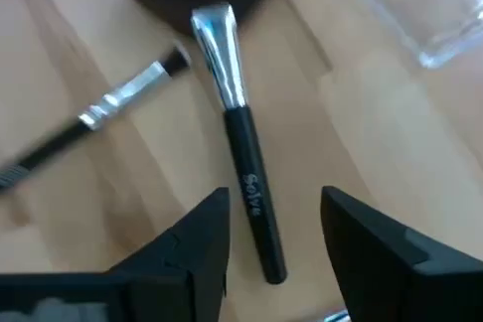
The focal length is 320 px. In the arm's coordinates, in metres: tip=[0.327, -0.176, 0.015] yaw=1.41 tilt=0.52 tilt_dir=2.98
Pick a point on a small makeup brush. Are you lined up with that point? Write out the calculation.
Small makeup brush: pixel (10, 174)
Going straight down, the gripper lands at: (276, 203)
Gap right in the picture ≈ -0.108 m
Gap up in the picture ≈ 0.011 m
Picture right, in the arm's axes = (cos(yaw), sin(yaw)) = (cos(1.41), sin(1.41)) = (0.160, 0.987)
Picture up, in the arm's axes = (-sin(yaw), cos(yaw)) = (-0.987, 0.160)
Move = gap right × picture right + gap up × picture up = -0.108 × (0.160, 0.987) + 0.011 × (-0.987, 0.160) = (-0.028, -0.105) m
New position = tip + move = (0.327, -0.176) + (-0.028, -0.105) = (0.299, -0.281) m
Distance to move = √((-0.028)² + (-0.105)²) = 0.109 m
Lined up (within 0.02 m)? 0.109 ≥ 0.02, so no
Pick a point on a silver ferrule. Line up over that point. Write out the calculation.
Silver ferrule: pixel (214, 22)
Going straight down, the gripper lands at: (276, 203)
Gap right in the picture ≈ -0.026 m
Gap up in the picture ≈ 0.074 m
Picture right, in the arm's axes = (cos(yaw), sin(yaw)) = (cos(1.41), sin(1.41)) = (0.160, 0.987)
Picture up, in the arm's axes = (-sin(yaw), cos(yaw)) = (-0.987, 0.160)
Move = gap right × picture right + gap up × picture up = -0.026 × (0.160, 0.987) + 0.074 × (-0.987, 0.160) = (-0.077, -0.014) m
New position = tip + move = (0.327, -0.176) + (-0.077, -0.014) = (0.250, -0.190) m
Distance to move = √((-0.077)² + (-0.014)²) = 0.078 m
Lined up before the move (within 0.02 m)? 0.078 ≥ 0.02, so no
